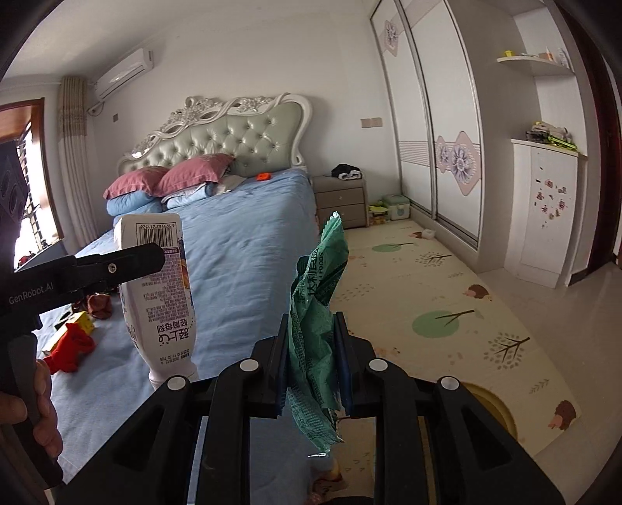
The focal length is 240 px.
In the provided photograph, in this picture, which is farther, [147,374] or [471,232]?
[471,232]

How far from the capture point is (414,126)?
149.2 centimetres

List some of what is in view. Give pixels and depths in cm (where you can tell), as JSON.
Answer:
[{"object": "crumpled green snack wrapper", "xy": [317, 330], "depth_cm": 9.9}, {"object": "wardrobe", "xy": [435, 136], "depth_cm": 128.3}, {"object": "patterned floor mat", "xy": [428, 311], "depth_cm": 93.2}, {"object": "yellow box", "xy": [81, 321]}]

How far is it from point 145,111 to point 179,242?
2734 mm

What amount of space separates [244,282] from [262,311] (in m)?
0.09

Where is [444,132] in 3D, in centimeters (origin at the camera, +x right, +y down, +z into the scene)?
(84.8, -81.3, 116.8)

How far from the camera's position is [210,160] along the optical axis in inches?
61.89

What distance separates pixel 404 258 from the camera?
4.470 ft

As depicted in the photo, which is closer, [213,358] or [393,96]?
[213,358]

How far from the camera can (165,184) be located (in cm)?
156.3

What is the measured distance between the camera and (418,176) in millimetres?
1684

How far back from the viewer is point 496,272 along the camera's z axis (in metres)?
1.05

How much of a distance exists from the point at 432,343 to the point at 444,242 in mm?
917

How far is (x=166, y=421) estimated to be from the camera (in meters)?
0.05

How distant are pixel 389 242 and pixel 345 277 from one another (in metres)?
0.53

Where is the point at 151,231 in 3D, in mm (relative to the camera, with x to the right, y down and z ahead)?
(-101, -19, 127)

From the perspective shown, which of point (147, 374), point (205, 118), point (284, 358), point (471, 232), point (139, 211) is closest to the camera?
point (284, 358)

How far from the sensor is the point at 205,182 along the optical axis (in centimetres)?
157.2
